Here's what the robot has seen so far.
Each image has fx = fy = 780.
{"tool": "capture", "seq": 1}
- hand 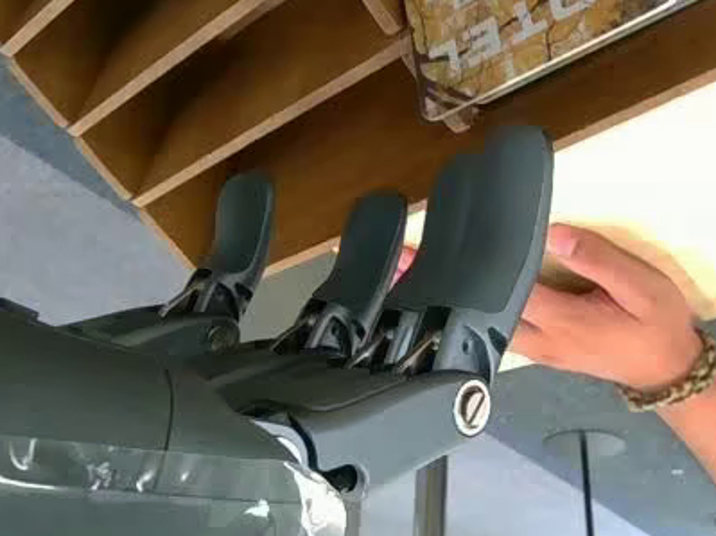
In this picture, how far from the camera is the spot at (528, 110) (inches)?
6.7 inches

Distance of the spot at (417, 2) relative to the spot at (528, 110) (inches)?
1.3 inches

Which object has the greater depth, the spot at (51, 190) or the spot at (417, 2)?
The spot at (51, 190)

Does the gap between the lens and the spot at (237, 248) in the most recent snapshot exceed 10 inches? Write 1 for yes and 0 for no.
0

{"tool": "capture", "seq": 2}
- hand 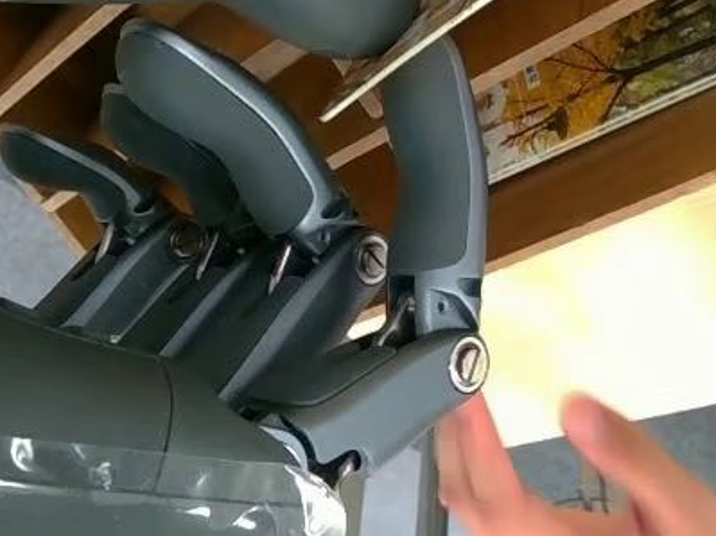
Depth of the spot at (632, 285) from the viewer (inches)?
15.9 inches

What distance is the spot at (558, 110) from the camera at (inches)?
6.0 inches

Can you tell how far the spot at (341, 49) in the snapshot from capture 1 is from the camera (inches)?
7.2 inches

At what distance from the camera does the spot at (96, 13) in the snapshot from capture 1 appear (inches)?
8.8 inches

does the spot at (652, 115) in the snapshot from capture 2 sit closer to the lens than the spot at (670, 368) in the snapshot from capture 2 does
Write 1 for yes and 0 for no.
1

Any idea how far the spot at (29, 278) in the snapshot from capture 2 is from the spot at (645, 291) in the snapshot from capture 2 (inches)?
53.9 inches

